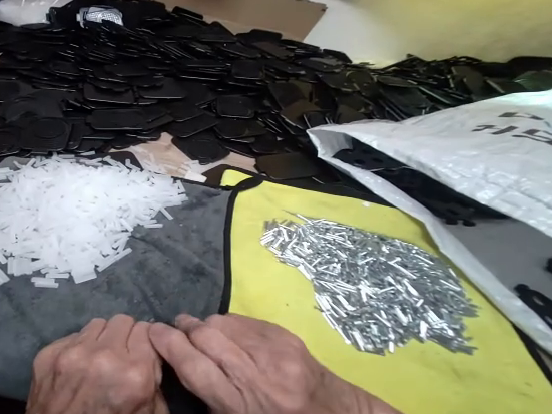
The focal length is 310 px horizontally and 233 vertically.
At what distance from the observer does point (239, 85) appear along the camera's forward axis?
554 millimetres

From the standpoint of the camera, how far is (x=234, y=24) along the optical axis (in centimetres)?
72.3

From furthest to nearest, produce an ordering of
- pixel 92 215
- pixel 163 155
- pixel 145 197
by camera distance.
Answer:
pixel 163 155 > pixel 145 197 > pixel 92 215

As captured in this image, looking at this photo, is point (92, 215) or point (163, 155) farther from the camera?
point (163, 155)

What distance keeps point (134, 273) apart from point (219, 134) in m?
0.305

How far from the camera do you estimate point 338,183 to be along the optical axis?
499 millimetres

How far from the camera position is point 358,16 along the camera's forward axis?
0.781m

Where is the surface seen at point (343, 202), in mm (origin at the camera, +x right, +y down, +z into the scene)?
(73, -10, 446)

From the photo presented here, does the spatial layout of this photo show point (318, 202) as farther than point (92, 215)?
Yes

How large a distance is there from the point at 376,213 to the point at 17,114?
483 mm

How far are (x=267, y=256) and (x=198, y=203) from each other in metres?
0.099

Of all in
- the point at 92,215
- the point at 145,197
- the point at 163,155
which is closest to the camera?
the point at 92,215

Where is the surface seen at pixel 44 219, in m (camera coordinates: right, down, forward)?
(-0.209, 0.024, 0.251)

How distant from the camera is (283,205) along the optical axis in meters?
0.416

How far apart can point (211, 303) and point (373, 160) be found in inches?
12.95

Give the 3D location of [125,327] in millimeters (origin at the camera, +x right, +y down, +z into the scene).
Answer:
(-91, 104, 197)

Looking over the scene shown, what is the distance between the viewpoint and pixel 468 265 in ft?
1.512

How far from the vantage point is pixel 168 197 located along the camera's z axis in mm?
348

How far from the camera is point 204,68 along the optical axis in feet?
1.724

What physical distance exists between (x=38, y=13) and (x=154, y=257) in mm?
751

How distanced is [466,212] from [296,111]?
0.871 feet

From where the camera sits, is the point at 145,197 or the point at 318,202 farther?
the point at 318,202

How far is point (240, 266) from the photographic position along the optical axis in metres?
0.334
